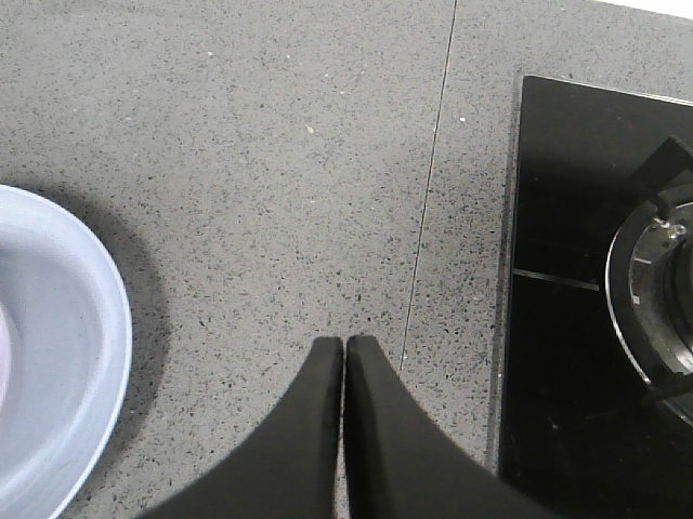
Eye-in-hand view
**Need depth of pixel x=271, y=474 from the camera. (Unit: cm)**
6.7 cm

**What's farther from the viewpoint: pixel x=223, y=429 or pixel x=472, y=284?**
Pixel x=472, y=284

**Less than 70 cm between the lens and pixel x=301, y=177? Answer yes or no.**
Yes

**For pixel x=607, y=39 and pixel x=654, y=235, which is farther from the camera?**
Pixel x=607, y=39

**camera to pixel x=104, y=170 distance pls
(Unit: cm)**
36.6 cm

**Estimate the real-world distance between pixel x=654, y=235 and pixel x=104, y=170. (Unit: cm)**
37.0 cm

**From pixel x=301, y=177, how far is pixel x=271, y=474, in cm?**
31.8 cm

